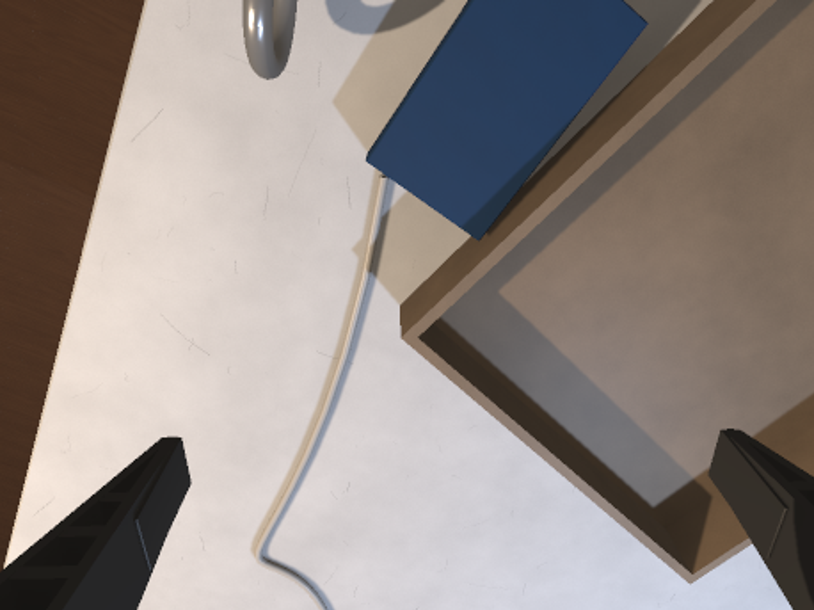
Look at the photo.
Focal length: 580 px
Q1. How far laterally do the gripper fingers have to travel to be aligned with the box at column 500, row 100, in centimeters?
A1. 3.4cm to the right to line up with the box at column 500, row 100.

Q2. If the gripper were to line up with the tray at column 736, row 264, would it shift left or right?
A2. Right!

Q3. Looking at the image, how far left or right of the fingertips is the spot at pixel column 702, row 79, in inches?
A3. That's 5.3in to the right.

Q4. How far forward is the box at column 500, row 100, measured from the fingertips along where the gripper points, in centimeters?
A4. Around 17.7cm forward.

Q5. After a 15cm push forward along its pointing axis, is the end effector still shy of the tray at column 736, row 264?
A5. yes

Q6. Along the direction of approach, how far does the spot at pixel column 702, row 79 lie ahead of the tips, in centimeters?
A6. Something like 20.3cm.

